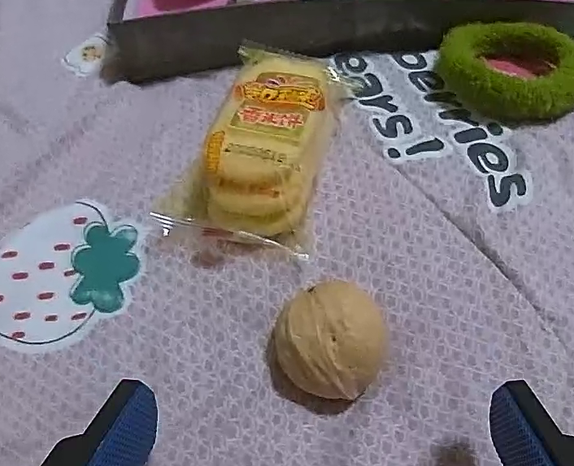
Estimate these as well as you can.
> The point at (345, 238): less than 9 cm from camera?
no
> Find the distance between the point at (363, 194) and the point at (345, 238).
around 2.2 cm
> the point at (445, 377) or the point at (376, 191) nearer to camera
the point at (445, 377)
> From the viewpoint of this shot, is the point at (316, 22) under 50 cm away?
yes
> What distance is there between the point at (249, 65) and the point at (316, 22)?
around 5.2 cm
